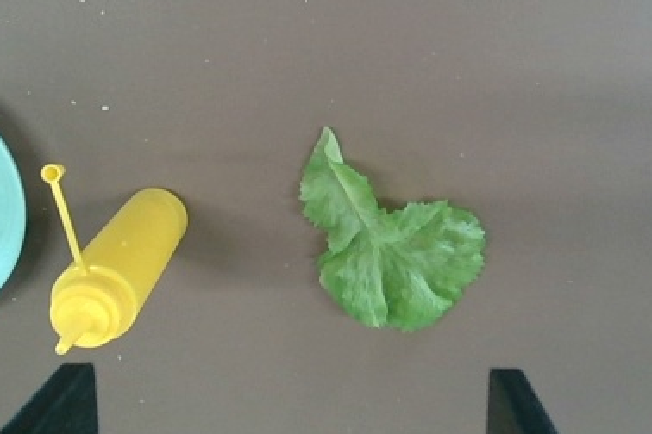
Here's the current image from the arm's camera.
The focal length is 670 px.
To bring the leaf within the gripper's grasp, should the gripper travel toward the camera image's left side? no
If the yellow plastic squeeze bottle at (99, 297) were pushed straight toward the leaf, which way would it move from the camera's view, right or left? right
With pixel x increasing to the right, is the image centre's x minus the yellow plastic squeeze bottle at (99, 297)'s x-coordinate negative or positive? positive
